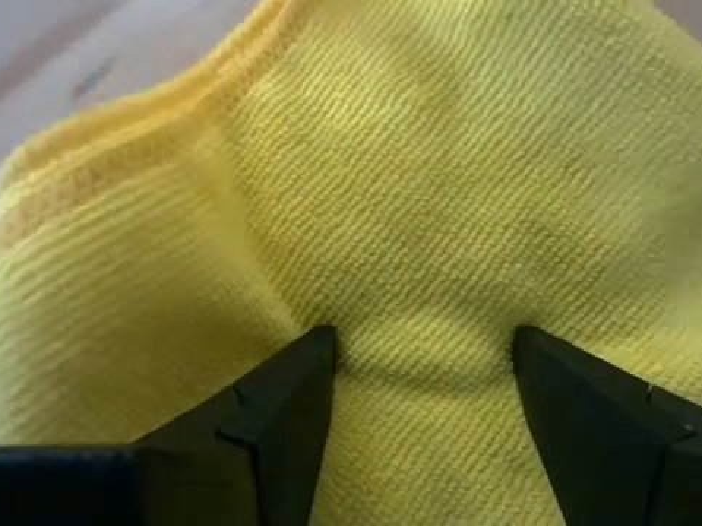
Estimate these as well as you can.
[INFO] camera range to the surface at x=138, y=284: 9.2 centimeters
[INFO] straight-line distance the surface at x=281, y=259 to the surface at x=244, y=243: 0.9 centimeters
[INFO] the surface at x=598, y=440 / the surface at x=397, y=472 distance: 4.7 centimeters
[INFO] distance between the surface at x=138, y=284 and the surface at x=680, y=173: 11.9 centimeters
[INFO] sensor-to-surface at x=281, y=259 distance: 10.8 centimeters
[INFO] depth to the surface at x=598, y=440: 6.9 centimeters
